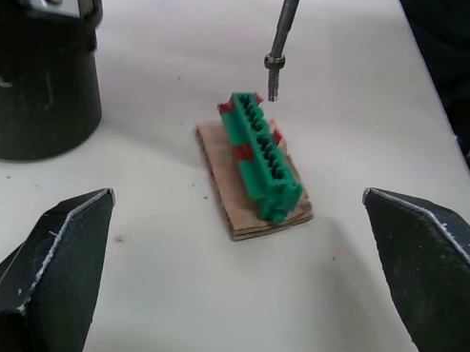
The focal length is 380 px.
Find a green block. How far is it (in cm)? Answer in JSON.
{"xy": [273, 185], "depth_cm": 10.1}
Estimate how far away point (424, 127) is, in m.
0.16
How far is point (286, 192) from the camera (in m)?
0.10
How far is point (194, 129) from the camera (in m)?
0.15
